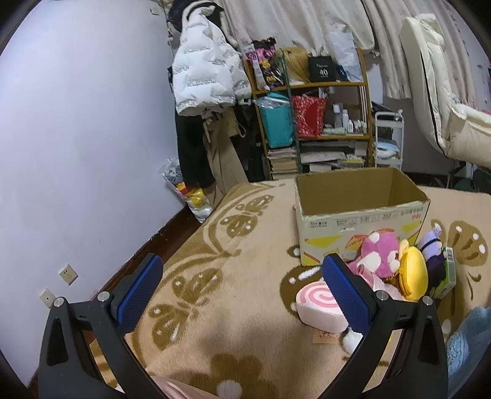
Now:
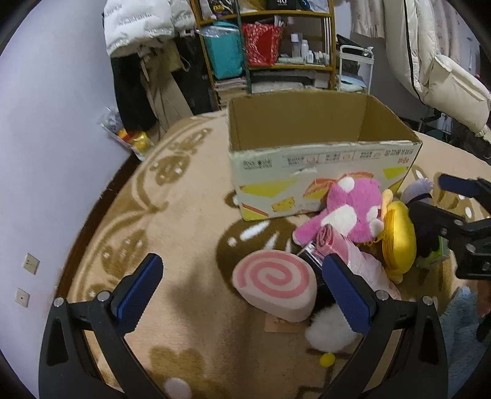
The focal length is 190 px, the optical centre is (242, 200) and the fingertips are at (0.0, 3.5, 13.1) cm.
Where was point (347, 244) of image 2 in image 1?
[374, 276]
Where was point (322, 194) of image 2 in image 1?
[358, 246]
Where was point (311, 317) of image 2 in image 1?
[347, 330]
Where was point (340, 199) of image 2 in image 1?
[370, 248]
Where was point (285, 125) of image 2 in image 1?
[333, 197]
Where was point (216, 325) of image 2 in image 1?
[276, 336]
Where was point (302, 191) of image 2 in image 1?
[344, 244]
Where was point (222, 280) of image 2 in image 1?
[284, 306]
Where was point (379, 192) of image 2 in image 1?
[397, 241]
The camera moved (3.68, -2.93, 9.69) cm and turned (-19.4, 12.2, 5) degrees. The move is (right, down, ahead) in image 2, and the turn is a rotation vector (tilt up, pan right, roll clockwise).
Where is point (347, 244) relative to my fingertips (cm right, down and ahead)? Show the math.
Same point in image 1: (374, 276)
Lens distortion: too large to triangulate
Depth ≈ 16.0 cm
Right of the camera ≈ 10.2 cm
Down from the camera ≈ 4.3 cm
Offset = (right, down, depth) - fingertips = (10.2, 4.3, 16.0) - (0.0, 3.5, 13.1) = (10.2, 0.8, 2.9) cm
Between the fingers? no
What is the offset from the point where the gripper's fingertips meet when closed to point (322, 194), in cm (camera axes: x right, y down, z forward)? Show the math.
Same point in image 1: (358, 246)
Lens distortion: too large to triangulate
Depth ≈ 21.5 cm
Right of the camera ≈ 9.6 cm
Down from the camera ≈ -0.8 cm
Offset = (right, down, depth) - fingertips = (9.6, -0.8, 21.5) - (0.0, 3.5, 13.1) = (9.6, -4.3, 8.4) cm
Between the fingers? no
